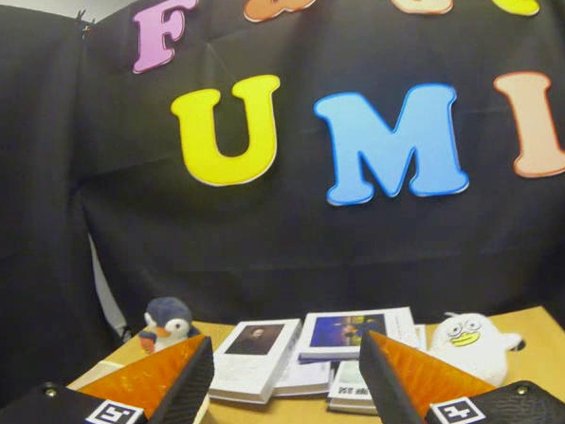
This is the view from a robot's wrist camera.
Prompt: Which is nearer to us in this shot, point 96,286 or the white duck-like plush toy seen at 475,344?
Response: The white duck-like plush toy seen at 475,344

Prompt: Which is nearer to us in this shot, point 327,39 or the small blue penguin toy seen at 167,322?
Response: The small blue penguin toy seen at 167,322

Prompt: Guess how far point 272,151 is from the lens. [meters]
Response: Roughly 0.800 meters

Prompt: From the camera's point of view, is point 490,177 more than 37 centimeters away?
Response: Yes

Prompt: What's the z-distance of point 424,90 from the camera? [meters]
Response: Roughly 0.634 meters

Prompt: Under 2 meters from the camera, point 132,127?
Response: Yes

